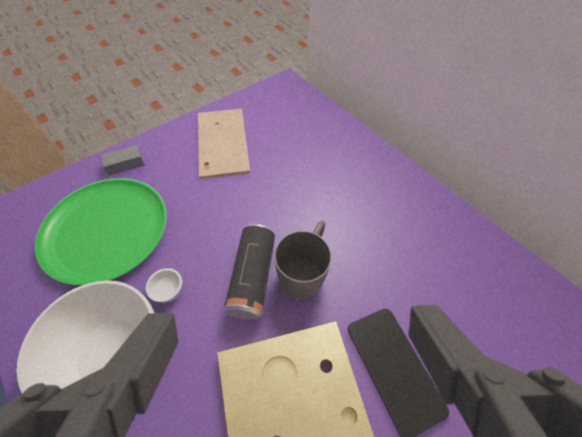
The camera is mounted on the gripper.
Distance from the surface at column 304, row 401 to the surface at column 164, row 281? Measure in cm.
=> approximately 26.3 centimeters
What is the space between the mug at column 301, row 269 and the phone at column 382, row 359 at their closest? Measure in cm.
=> approximately 6.3 centimeters
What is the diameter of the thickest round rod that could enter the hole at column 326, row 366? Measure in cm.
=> approximately 1.7 centimeters
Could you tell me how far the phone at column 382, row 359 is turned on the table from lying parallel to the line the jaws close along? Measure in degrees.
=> approximately 69 deg
